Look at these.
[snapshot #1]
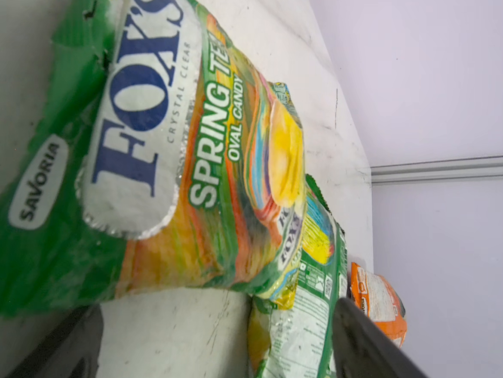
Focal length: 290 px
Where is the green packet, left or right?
left
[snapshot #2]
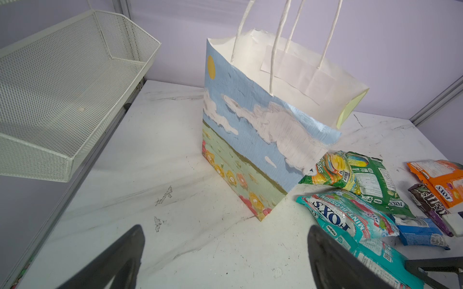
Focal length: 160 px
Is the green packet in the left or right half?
right
